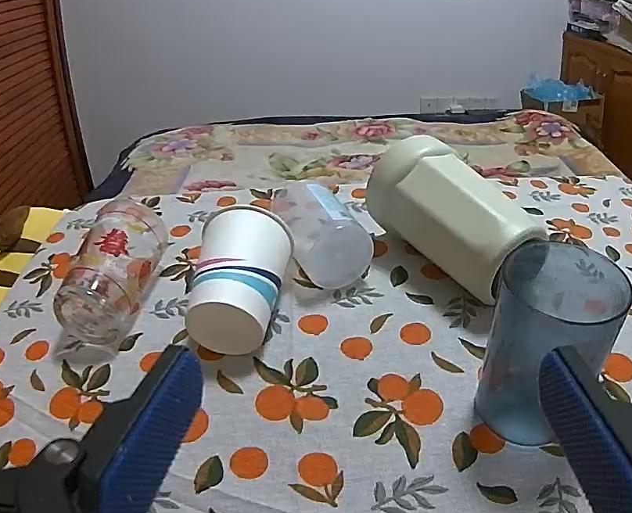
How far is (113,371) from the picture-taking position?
296 mm

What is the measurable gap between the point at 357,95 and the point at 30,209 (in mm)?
1822

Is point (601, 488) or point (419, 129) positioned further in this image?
point (419, 129)

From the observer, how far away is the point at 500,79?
7.069ft

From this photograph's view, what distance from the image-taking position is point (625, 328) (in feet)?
0.974

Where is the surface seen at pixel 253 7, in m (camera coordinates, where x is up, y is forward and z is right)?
(1.103, 1.938, -0.304)

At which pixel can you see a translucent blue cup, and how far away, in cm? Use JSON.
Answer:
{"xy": [547, 336], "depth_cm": 18.7}

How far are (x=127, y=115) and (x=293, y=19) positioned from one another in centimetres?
93.6

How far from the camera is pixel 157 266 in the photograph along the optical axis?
395mm

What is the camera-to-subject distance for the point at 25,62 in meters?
0.932

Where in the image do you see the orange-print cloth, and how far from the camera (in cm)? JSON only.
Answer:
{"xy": [345, 484], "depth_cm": 22.6}

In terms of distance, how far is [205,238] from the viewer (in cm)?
32.7

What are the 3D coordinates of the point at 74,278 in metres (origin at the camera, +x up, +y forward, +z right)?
(-0.017, 0.296, -0.164)

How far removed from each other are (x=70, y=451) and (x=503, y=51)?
244.3 centimetres

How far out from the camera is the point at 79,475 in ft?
0.235

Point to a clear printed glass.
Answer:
(109, 277)

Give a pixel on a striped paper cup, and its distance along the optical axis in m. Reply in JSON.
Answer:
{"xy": [238, 277], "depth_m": 0.293}

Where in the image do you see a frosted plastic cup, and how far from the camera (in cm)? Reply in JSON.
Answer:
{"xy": [328, 234], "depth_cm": 34.1}

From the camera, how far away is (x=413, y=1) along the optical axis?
194.1 centimetres

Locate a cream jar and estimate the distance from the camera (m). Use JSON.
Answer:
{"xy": [454, 217], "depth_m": 0.322}

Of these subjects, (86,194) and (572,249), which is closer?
(572,249)

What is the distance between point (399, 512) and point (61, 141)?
125.9 cm

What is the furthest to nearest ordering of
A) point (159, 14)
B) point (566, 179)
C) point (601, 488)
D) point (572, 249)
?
point (159, 14), point (566, 179), point (572, 249), point (601, 488)
